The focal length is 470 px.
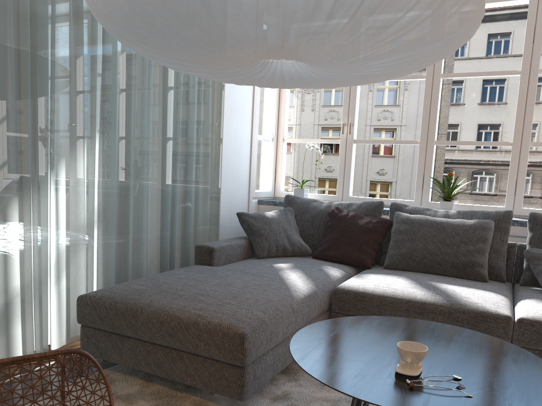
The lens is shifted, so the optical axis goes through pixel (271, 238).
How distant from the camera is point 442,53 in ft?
5.70

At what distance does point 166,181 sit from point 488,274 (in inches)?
86.5

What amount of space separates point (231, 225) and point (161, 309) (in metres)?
1.84

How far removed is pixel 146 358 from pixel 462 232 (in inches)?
83.8

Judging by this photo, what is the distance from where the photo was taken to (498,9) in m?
51.2

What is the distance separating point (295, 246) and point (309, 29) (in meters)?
2.17

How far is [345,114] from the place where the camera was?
414 centimetres

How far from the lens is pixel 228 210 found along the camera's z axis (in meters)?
3.83

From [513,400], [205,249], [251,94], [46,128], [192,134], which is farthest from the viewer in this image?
[251,94]

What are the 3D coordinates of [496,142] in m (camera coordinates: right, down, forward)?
(1.76, -0.74, 3.64)

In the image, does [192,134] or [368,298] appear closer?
[368,298]

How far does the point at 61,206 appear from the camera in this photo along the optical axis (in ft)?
7.84

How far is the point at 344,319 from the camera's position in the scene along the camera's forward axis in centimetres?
190

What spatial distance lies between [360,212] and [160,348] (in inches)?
77.5

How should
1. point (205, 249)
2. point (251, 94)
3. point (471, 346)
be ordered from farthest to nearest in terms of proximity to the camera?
point (251, 94) → point (205, 249) → point (471, 346)

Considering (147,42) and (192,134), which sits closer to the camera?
(147,42)

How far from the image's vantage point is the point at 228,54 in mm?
1644

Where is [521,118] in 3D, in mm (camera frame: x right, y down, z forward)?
(1894, -904, 3537)

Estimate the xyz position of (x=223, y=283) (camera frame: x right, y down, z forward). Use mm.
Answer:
(-259, 243, 2530)

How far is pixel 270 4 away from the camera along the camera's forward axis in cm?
129

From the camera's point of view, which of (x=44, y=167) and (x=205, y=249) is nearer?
(x=44, y=167)

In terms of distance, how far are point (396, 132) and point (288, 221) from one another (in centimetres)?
5843

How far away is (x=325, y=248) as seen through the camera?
340 cm
